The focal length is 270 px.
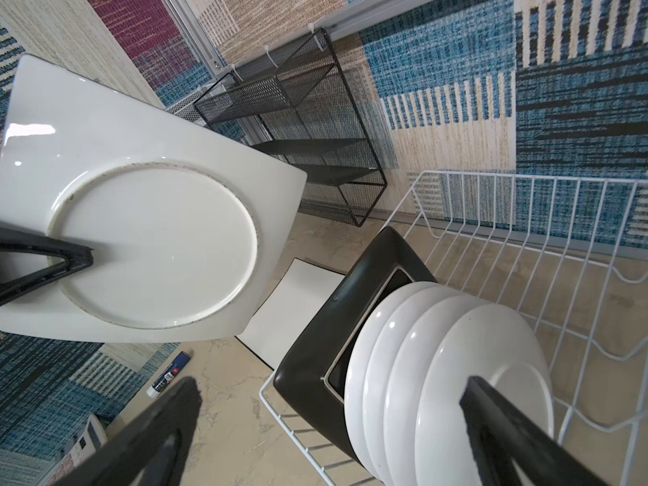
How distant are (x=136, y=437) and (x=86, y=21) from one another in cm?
77.0

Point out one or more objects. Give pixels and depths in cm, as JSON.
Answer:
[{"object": "large white square plate", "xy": [158, 235], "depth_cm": 23.1}, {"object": "black square plate", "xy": [326, 336], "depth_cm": 26.1}]

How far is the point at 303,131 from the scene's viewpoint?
0.686 metres

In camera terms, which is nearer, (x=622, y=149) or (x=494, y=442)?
(x=494, y=442)

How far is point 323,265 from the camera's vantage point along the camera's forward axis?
25.29 inches

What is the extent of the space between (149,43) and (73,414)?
79.3 cm

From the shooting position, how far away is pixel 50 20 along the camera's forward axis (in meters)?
0.507

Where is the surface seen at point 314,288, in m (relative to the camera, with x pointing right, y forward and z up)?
(-0.021, 0.603, -0.093)

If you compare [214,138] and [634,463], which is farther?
[634,463]

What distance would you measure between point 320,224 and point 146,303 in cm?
53.6

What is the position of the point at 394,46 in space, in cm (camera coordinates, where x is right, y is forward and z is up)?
(11.0, 41.7, 28.5)

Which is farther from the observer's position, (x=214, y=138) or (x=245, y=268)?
(x=245, y=268)

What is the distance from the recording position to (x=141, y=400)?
2.033 ft

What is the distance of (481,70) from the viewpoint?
369mm

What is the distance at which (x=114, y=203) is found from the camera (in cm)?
21.0

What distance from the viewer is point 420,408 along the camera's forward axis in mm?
211

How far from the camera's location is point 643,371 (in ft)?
0.961

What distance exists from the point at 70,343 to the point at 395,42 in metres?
0.843
